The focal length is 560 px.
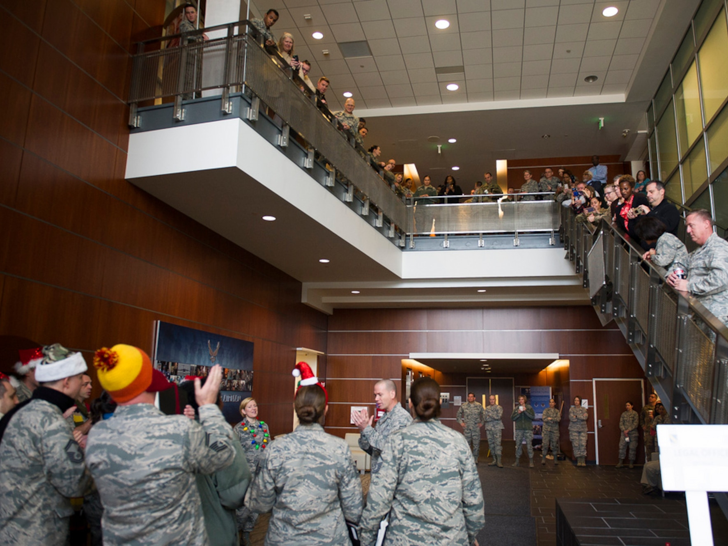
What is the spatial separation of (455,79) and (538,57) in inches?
71.6

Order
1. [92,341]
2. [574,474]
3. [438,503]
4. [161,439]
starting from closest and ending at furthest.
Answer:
[161,439], [438,503], [92,341], [574,474]

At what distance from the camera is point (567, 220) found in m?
10.2

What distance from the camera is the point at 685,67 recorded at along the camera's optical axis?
1025 centimetres

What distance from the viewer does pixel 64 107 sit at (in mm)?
5626

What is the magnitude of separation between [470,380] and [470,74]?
12651mm

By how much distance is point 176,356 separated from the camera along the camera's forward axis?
24.4 ft

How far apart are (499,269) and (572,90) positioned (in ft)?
15.6

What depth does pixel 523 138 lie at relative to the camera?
1472cm

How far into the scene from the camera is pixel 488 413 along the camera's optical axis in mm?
12983

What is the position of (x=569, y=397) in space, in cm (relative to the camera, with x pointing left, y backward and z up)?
(-510, -1369, -308)

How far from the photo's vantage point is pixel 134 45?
6753 millimetres

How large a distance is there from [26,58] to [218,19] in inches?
106

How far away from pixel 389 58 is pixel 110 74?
6596 millimetres

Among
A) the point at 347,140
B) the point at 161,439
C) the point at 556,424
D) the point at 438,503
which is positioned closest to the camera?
the point at 161,439

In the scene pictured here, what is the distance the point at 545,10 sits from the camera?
32.5ft

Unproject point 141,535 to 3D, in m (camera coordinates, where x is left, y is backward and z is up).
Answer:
(0.91, -2.31, -1.08)

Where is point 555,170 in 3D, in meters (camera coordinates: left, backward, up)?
(-5.63, -16.22, 3.02)

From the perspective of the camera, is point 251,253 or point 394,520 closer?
point 394,520

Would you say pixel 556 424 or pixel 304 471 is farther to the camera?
pixel 556 424

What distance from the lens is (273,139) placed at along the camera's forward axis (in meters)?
6.82

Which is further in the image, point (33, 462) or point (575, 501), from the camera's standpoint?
point (575, 501)

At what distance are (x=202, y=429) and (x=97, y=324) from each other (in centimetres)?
416
